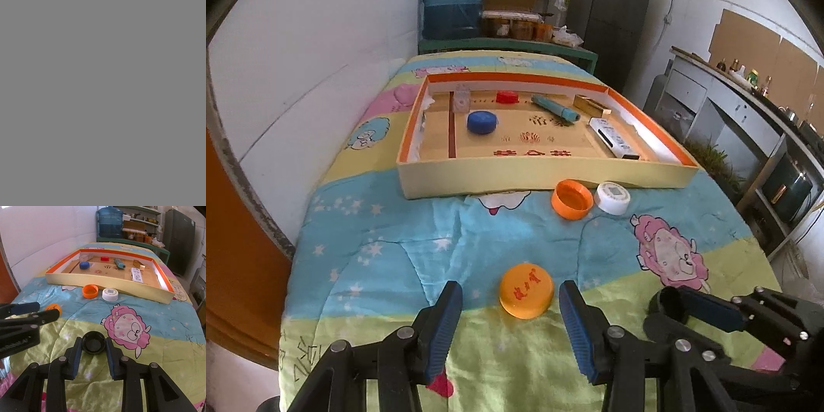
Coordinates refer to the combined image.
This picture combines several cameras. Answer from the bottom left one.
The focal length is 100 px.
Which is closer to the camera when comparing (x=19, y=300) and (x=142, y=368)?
(x=142, y=368)

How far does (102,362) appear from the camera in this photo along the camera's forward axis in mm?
109

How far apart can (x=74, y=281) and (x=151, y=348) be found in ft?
0.63

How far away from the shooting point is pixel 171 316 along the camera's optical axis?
0.541ft

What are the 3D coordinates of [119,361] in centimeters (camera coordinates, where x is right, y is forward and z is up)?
(1.4, 7.3, -4.3)

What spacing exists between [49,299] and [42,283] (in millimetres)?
88

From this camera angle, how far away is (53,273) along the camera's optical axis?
22.8cm

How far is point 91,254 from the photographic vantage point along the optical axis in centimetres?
32.6

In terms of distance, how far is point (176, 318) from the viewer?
0.532ft

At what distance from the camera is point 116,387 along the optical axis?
8.8 cm

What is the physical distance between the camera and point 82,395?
3.10 inches

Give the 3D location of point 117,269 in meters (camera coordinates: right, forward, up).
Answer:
(0.044, 0.265, 0.113)

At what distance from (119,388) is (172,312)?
6.94 inches

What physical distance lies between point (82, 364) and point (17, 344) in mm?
80

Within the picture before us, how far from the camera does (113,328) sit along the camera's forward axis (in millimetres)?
144

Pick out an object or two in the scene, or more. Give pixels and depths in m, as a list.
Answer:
- black cap (94, 344): 0.117 m

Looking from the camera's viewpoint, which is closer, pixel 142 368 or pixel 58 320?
pixel 142 368

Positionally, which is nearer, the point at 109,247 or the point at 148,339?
the point at 148,339
